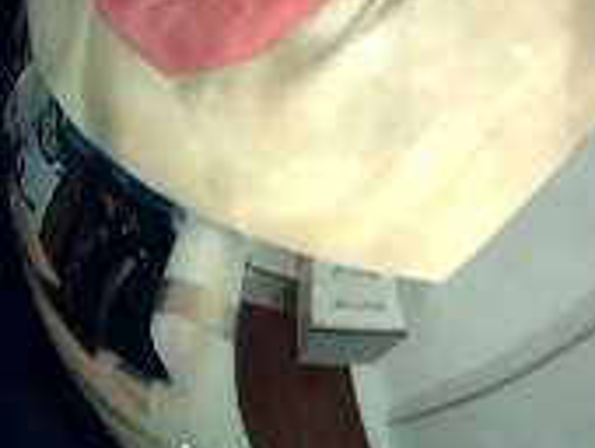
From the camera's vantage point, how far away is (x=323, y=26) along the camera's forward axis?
171 mm

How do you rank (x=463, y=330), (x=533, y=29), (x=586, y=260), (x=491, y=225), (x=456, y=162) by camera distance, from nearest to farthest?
(x=533, y=29) < (x=456, y=162) < (x=491, y=225) < (x=586, y=260) < (x=463, y=330)

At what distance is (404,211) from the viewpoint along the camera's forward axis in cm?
29.6

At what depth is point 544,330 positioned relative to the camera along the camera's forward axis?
0.551 metres

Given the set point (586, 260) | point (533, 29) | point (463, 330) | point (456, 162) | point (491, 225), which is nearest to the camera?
point (533, 29)

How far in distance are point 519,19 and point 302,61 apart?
18.9 cm

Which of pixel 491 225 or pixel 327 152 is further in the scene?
pixel 491 225

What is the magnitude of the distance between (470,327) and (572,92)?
3.083ft

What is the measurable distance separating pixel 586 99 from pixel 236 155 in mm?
385

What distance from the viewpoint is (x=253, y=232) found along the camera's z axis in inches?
14.01

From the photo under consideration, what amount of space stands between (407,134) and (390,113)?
2.8 centimetres

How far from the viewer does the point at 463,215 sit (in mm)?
291

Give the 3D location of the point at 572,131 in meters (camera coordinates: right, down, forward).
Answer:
(0.299, -0.089, 0.171)

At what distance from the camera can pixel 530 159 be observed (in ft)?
0.697

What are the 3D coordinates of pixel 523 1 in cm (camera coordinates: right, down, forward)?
(15.3, -17.4, 10.2)

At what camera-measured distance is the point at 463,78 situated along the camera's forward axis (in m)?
0.168

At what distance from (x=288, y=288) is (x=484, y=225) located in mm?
1832

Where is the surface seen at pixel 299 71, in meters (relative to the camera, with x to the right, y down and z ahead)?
(-0.009, -0.115, 0.202)

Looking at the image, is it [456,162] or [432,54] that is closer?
[432,54]

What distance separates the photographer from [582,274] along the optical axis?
1.432ft

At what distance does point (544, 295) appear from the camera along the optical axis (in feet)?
1.828

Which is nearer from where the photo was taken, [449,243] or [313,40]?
[313,40]

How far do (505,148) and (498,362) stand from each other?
84.7cm
